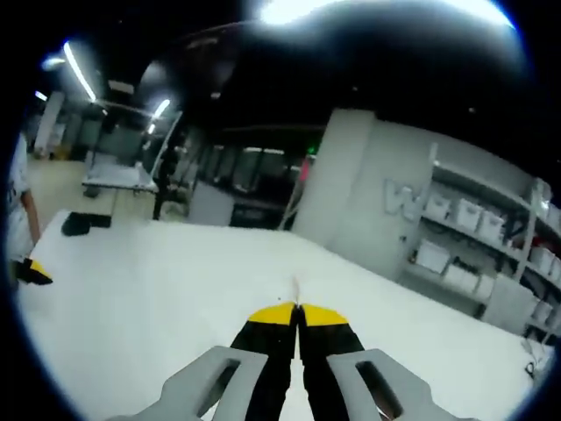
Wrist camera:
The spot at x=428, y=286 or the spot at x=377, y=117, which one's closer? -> the spot at x=428, y=286
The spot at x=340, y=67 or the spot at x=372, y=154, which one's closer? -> the spot at x=340, y=67
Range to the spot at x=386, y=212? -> 7.5 feet
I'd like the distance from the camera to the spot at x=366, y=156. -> 8.2 feet
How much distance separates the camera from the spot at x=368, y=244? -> 7.8 feet
